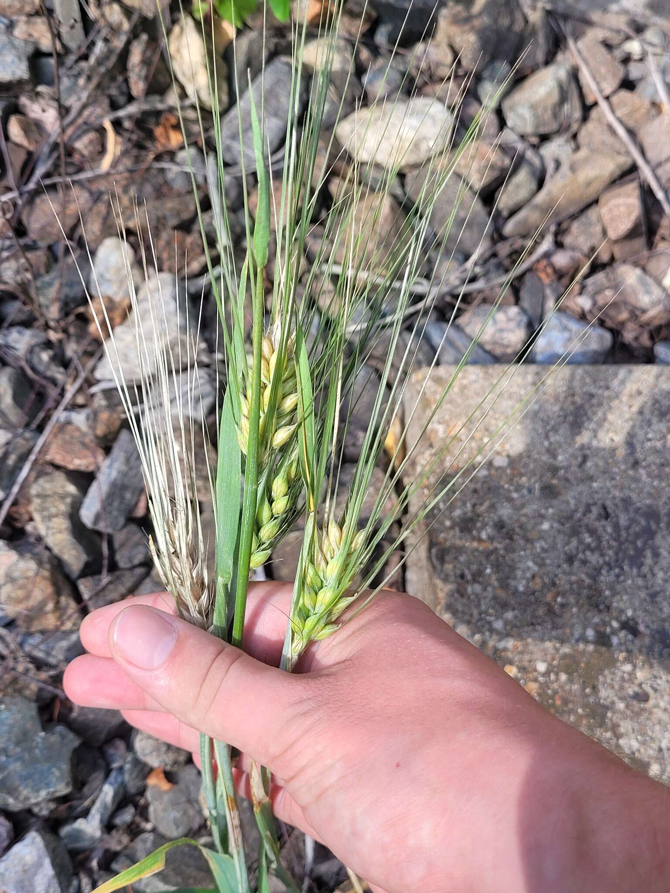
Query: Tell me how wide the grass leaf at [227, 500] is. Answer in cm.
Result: 0.8 centimeters
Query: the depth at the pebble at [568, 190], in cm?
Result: 51.1 centimeters
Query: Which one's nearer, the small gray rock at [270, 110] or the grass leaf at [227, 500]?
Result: The grass leaf
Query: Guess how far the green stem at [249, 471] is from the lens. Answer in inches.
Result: 10.5 inches
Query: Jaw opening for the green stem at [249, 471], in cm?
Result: 0.4 centimeters
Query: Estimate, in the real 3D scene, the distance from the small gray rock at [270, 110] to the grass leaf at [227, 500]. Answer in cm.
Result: 31.0 centimeters
